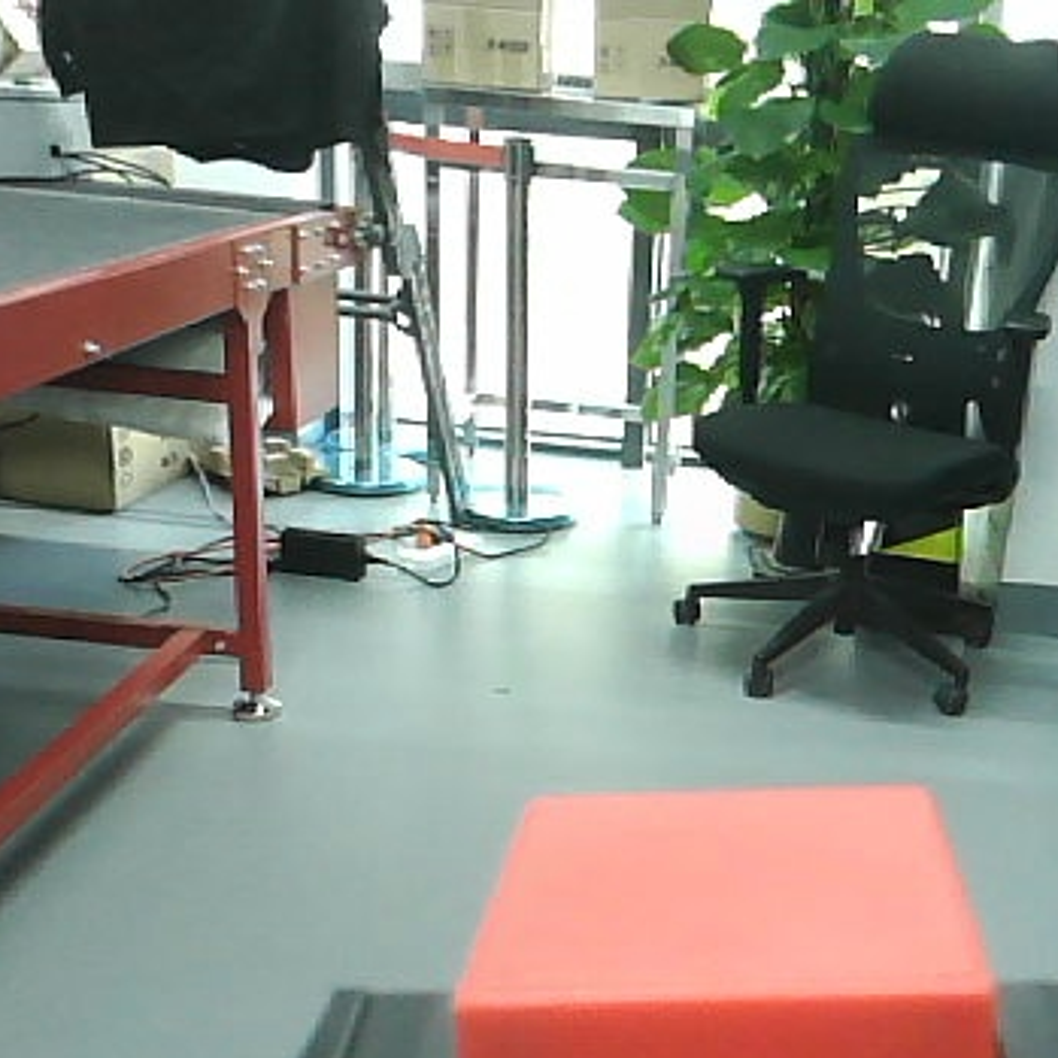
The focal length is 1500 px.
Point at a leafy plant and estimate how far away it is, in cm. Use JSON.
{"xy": [795, 83], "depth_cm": 340.2}
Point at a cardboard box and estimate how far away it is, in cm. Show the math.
Pixel: (471, 43)
Opposite edges: (426, 44), (550, 47)
Apparent size = √((550 - 426)² + (47 - 44)²) = 124 px
Actual size ≈ 27.9 cm
Distance = focal length × actual size / apparent size = 1500 × 27.9 / 124 = 337.5 cm
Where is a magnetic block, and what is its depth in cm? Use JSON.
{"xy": [729, 992], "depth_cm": 8.8}
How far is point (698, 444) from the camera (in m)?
2.756
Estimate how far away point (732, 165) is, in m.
3.276
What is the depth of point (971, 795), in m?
2.483
